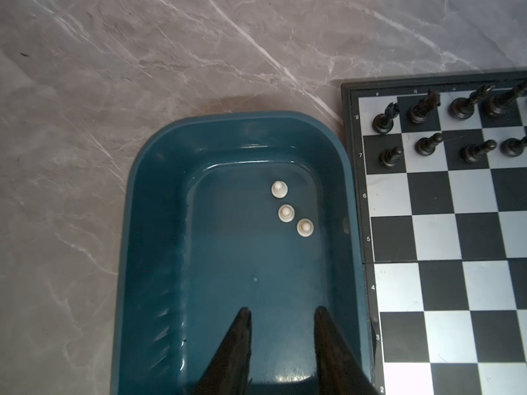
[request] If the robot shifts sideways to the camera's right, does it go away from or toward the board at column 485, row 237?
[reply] Toward
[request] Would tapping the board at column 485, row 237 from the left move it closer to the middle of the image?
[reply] No
